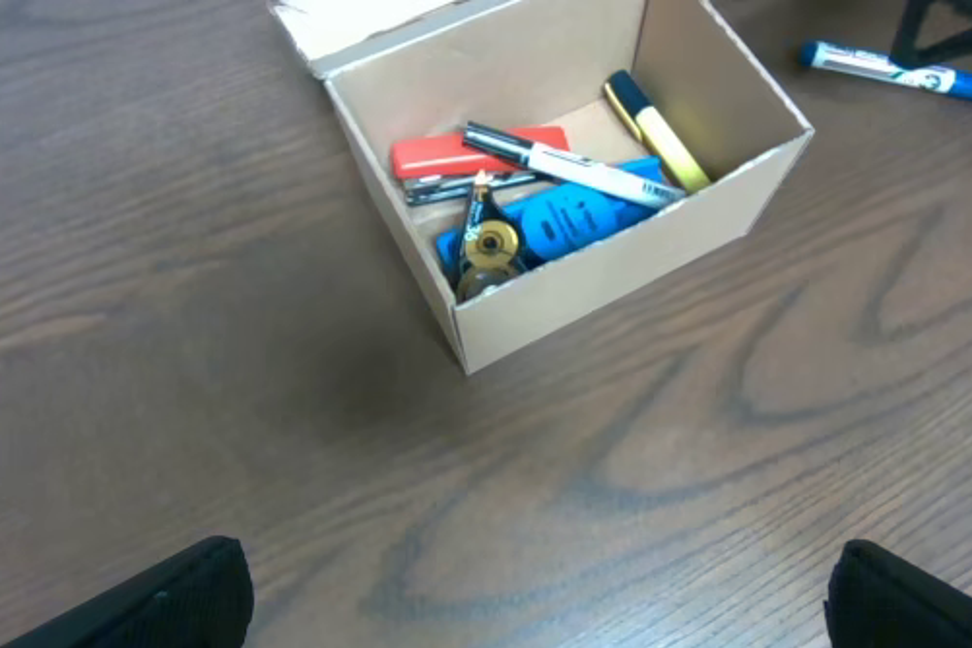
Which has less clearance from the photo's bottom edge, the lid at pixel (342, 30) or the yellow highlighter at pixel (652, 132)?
the yellow highlighter
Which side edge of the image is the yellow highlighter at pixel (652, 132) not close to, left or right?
left
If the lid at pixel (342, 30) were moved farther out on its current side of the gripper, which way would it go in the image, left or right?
left
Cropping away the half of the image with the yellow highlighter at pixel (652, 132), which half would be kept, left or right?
left
